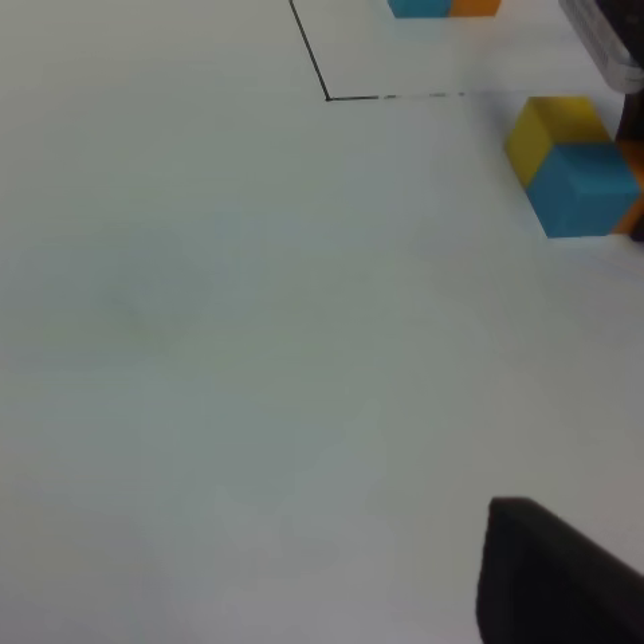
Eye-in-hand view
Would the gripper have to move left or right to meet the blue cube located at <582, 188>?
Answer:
Right.
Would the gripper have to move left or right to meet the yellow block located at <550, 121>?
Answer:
Right.
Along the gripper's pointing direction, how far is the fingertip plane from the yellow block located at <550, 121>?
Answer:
Around 389 mm.
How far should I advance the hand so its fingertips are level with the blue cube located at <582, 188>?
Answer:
Around 344 mm.
